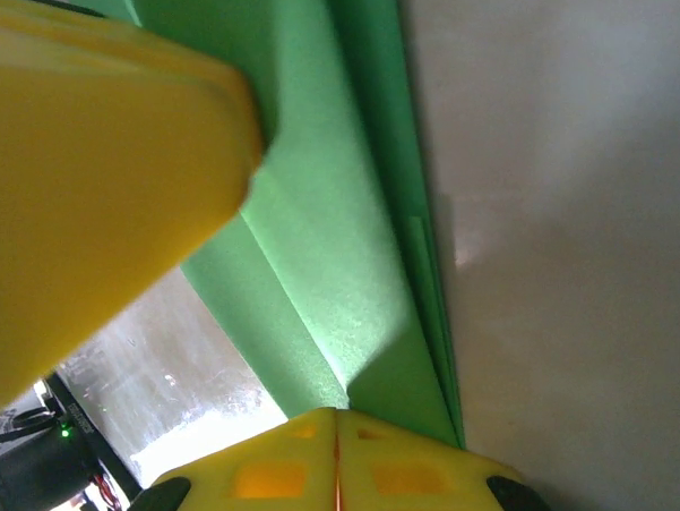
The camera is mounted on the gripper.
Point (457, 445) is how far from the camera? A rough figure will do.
Approx. 7 centimeters
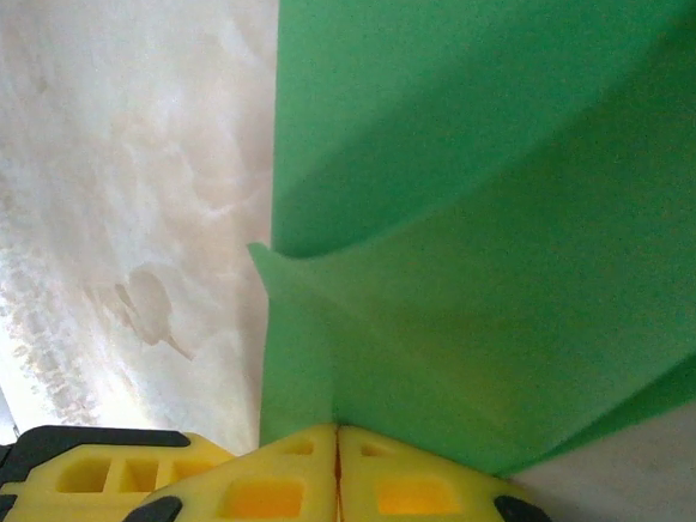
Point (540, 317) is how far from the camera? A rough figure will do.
Approx. 5 centimeters
